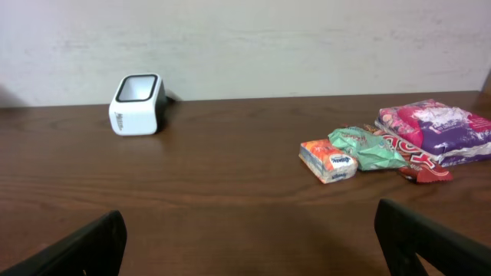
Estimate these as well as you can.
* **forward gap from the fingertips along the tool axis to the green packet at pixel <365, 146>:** 24 centimeters.
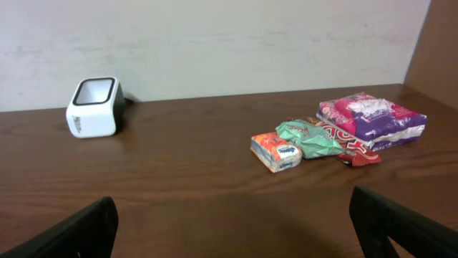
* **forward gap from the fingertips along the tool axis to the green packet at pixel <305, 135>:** 27 centimeters.
